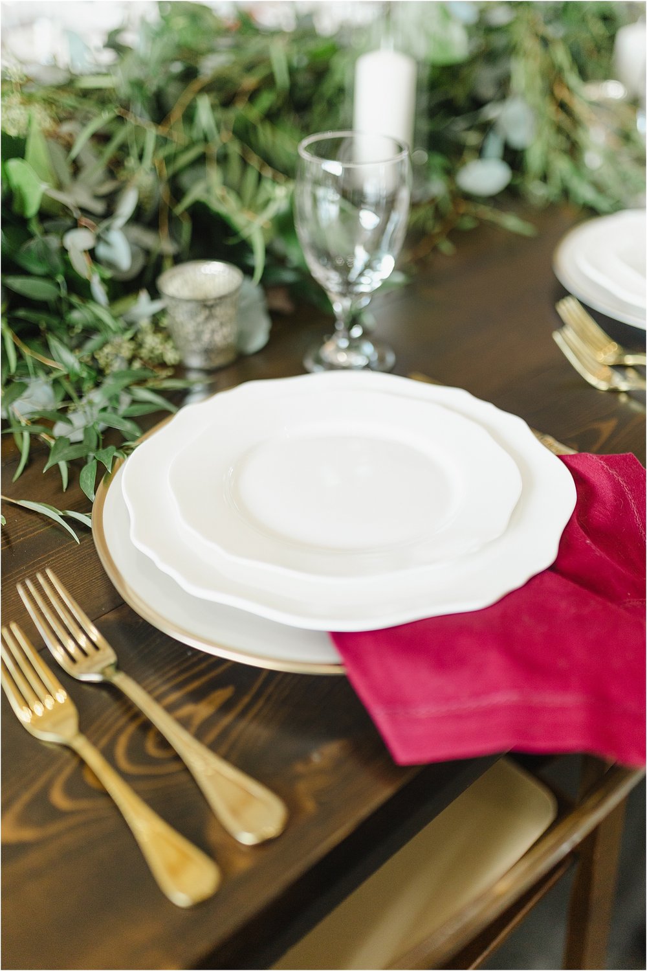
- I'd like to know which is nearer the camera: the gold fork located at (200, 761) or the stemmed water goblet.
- The gold fork.
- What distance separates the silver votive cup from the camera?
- 834 millimeters.
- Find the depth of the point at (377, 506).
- 660 millimeters.
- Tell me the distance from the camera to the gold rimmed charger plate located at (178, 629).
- 588 millimeters.
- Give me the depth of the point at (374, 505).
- 661 millimeters.
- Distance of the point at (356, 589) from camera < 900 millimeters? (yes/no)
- Yes.
